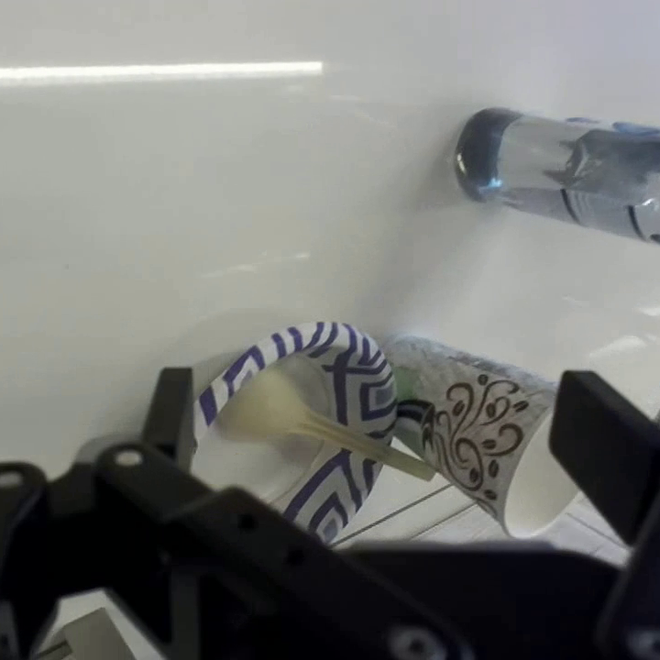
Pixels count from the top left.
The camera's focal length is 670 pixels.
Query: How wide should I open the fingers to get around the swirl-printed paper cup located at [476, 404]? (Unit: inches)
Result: 2.7 inches
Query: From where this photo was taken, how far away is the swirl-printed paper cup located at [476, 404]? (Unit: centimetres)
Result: 34.3 centimetres
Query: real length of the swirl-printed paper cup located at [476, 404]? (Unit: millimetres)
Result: 125 millimetres
